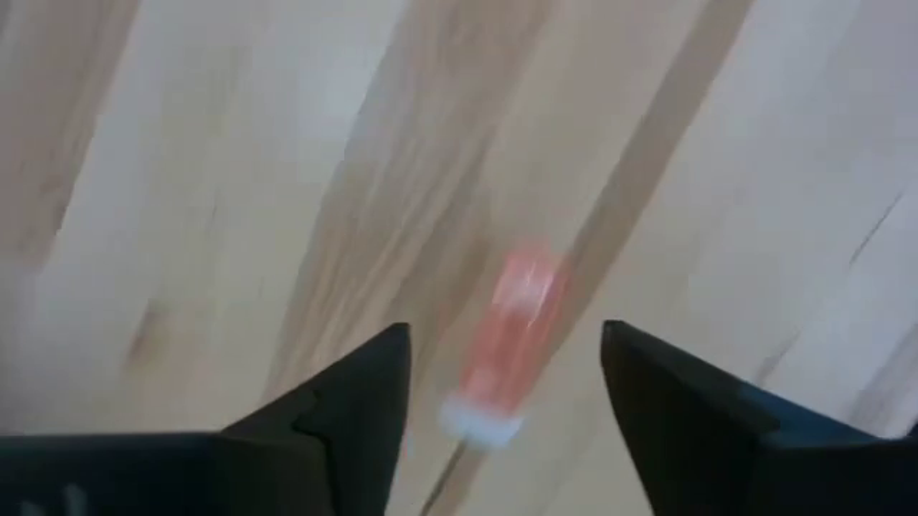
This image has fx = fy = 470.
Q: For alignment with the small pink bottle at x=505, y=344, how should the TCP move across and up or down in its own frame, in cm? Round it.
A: 1 centimeter to the right / 3 centimeters down
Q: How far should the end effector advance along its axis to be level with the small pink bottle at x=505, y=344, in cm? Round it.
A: About 6 centimeters
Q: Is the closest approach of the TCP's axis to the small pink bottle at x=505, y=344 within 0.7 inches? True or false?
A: False
